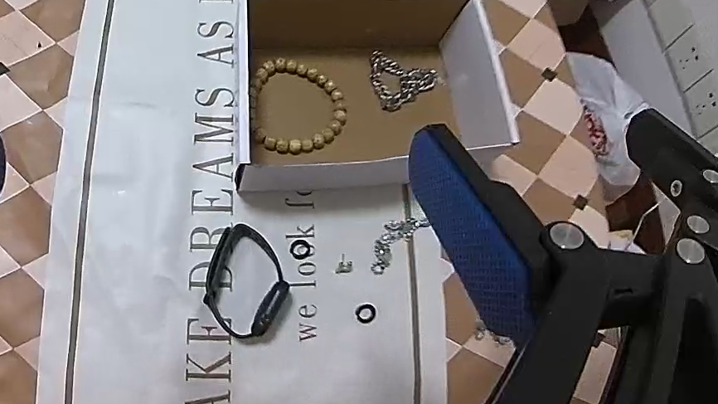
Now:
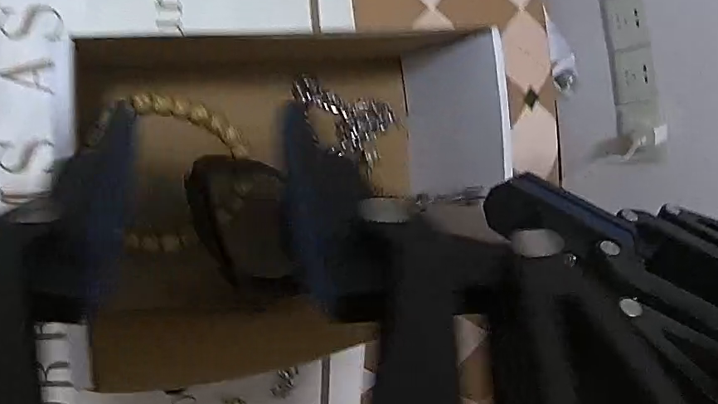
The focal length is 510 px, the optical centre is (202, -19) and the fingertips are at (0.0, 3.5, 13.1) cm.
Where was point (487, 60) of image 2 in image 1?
[476, 20]
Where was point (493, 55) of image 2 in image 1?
[478, 15]
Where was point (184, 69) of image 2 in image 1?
[305, 47]
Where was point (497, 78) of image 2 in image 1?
[482, 25]
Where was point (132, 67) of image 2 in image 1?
[274, 45]
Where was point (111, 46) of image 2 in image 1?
[263, 5]
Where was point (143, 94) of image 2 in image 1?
[280, 60]
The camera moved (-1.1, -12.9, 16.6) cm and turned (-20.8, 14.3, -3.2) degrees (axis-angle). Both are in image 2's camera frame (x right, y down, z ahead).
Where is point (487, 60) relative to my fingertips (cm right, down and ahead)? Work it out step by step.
In image 1: (476, 20)
Lens distortion: significant, but it mostly cancels in the depth
Without the rotation = (476, 20) rotated by (20.8, -14.3, 3.2) degrees = (336, -154)
Disparity in y = -154 - 60 = -214 px
Pixels from centre = -154 - (-19) = -135 px
Depth = (focal length · move down - pixels from centre · move ahead) / disparity = (510 · (-12.9) - (-135) · 16.6) / (-214) = (-6579 - (-2241)) / (-214) = -4338 / (-214) = 20.3 cm
Right of the camera ≈ 12.9 cm
Down from the camera ≈ 3.5 cm
From the fingertips = (right, down, depth) - fingertips = (12.9, 3.5, 20.3) - (0.0, 3.5, 13.1) = (12.9, 0.0, 7.2) cm
Would the fingertips close on that exact spot? no
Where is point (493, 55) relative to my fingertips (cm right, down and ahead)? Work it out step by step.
In image 1: (478, 15)
Lens distortion: significant, but it mostly cancels in the depth
Without the rotation = (478, 15) rotated by (20.8, -14.3, 3.2) degrees = (339, -158)
Disparity in y = -158 - 55 = -213 px
Pixels from centre = -158 - (-19) = -139 px
Depth = (focal length · move down - pixels from centre · move ahead) / disparity = (510 · (-12.9) - (-139) · 16.6) / (-213) = (-6579 - (-2307.4)) / (-213) = -4271.6 / (-213) = 20.1 cm
Right of the camera ≈ 13.1 cm
Down from the camera ≈ 3.3 cm
From the fingertips = (right, down, depth) - fingertips = (13.1, 3.3, 20.1) - (0.0, 3.5, 13.1) = (13.1, -0.2, 7.0) cm
Would the fingertips close on that exact spot? no
